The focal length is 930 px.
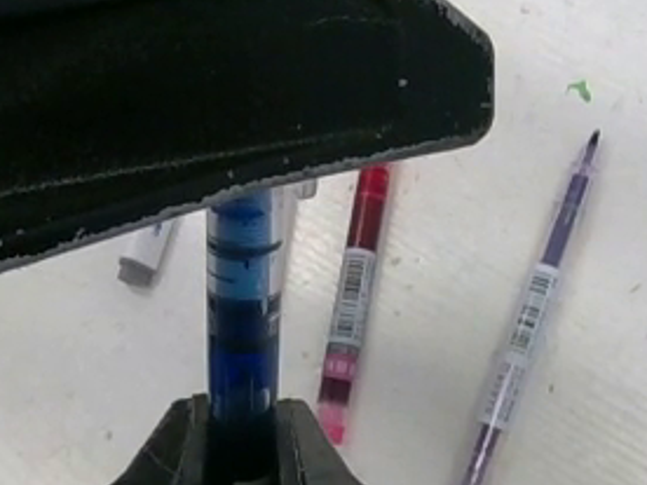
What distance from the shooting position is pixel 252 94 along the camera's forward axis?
0.098 m

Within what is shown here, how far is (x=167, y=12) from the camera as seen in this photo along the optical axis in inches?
3.62

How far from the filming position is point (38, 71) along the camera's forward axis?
9.0 centimetres

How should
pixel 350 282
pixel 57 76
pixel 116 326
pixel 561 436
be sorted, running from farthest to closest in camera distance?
pixel 116 326 > pixel 350 282 > pixel 561 436 > pixel 57 76

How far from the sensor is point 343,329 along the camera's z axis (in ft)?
0.903

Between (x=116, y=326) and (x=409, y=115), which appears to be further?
(x=116, y=326)

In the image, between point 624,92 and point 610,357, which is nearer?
point 610,357

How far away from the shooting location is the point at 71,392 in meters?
0.299

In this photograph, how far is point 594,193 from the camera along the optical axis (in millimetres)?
279

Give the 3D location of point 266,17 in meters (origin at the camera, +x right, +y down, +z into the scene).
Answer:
(-0.006, -0.023, 0.095)

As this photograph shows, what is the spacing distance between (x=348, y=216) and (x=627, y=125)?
87mm

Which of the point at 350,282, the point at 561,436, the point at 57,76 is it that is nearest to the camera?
the point at 57,76

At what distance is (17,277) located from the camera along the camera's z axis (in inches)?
12.59

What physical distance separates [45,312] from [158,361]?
0.048m

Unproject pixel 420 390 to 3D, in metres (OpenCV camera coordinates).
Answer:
(0.028, 0.043, 0.272)

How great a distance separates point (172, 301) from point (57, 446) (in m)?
0.061

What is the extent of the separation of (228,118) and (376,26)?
1.9 cm

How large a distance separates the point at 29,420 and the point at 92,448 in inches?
1.03

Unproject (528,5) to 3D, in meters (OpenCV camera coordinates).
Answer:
(0.065, -0.076, 0.304)

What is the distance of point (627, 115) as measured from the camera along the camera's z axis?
0.284 meters

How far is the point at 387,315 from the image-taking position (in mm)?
282

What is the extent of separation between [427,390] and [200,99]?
0.190 meters

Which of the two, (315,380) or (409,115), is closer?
(409,115)
